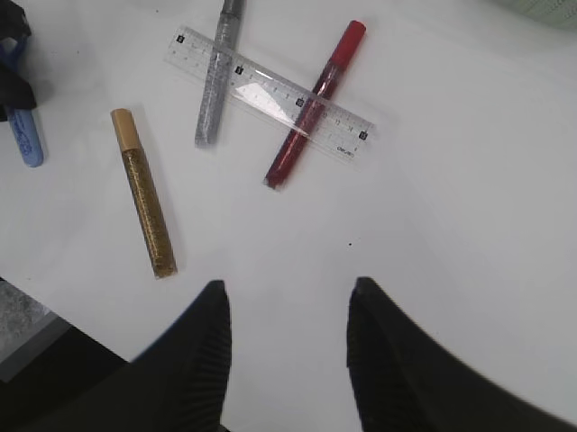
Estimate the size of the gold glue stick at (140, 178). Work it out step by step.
Real size ≈ 12.9 cm
Endpoints: (121, 109), (167, 275)
Size in pixels = sqrt((167 - 121)^2 + (275 - 109)^2) = 172 px
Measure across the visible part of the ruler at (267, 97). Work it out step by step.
Real size ≈ 2.9 cm
Endpoints: (260, 112), (279, 75)
Size in pixels = sqrt((279 - 260)^2 + (112 - 75)^2) = 42 px
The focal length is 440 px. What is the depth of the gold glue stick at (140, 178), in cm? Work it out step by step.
Distance from the camera = focal length * real size / size in pixels = 440 * 12.9 / 172 = 33.0 cm
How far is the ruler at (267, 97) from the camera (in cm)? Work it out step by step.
Distance from the camera = focal length * real size / size in pixels = 440 * 2.9 / 42 = 30.4 cm
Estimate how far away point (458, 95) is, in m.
0.305
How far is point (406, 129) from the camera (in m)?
0.310
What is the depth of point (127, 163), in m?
0.329
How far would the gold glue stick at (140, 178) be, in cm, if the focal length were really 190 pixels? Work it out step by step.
Distance from the camera = focal length * real size / size in pixels = 190 * 12.9 / 172 = 14.2 cm
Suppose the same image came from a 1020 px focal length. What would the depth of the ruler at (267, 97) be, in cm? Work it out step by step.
Distance from the camera = focal length * real size / size in pixels = 1020 * 2.9 / 42 = 70.4 cm
